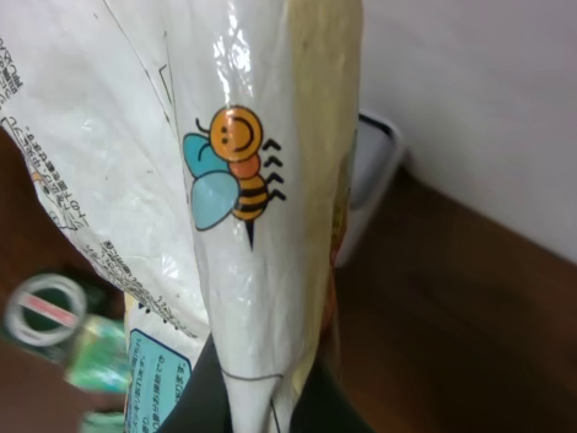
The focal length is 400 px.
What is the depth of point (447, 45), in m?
0.320
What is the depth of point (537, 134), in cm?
32.3
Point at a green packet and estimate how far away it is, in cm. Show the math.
Location: (98, 371)
Edge pixels: (94, 391), (113, 320)
Span in the image = √((113 - 94)² + (391 - 320)²) = 73 px
Actual span ≈ 5.1 cm
Distance from the camera = focal length × actual span / span in the image = 400 × 5.1 / 73 = 27.9 cm
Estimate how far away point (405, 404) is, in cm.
31.0
